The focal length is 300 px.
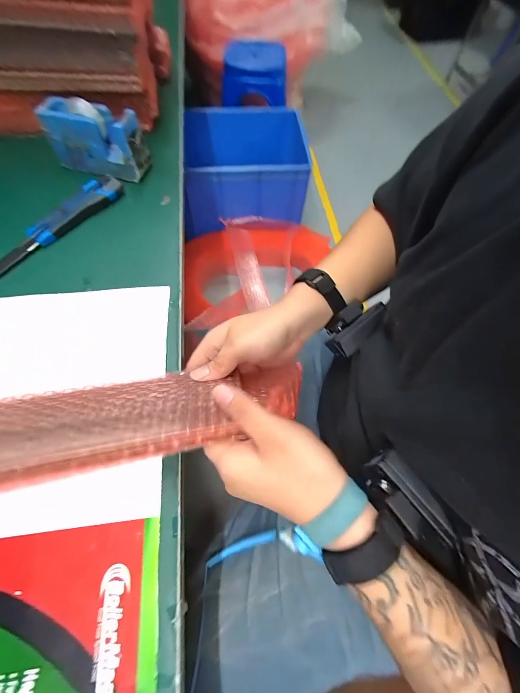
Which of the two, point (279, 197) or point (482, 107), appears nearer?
point (482, 107)

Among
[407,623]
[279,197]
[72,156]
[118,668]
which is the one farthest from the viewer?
[279,197]

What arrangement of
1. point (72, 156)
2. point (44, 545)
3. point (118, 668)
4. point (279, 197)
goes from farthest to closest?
point (279, 197), point (72, 156), point (44, 545), point (118, 668)

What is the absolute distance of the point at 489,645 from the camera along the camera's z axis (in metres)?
0.207

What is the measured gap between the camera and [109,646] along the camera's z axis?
0.743ft

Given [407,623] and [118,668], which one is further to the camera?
[118,668]

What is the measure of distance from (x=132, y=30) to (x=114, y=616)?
672 millimetres

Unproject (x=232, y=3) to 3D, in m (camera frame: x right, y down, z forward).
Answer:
(-0.117, -1.456, 1.287)

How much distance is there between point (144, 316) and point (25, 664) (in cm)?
31.6

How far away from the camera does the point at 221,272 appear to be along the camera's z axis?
1273 millimetres

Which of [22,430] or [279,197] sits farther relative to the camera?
[279,197]

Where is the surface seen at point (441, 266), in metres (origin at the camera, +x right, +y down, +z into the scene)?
(0.125, -0.055, 0.209)

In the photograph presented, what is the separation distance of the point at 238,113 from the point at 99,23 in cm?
103.0

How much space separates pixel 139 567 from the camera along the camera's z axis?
25.0 cm

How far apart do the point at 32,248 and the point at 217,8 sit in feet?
5.341

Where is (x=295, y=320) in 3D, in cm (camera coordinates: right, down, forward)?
(3.5, -2.5, 29.6)

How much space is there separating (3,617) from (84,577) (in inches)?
2.33

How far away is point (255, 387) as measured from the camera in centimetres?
30.3

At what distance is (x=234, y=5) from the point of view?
133.0cm

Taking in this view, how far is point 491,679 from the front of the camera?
19.5 centimetres

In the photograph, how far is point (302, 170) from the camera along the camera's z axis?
3.630ft

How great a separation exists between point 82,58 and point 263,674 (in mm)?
823

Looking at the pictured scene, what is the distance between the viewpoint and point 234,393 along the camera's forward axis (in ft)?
0.766
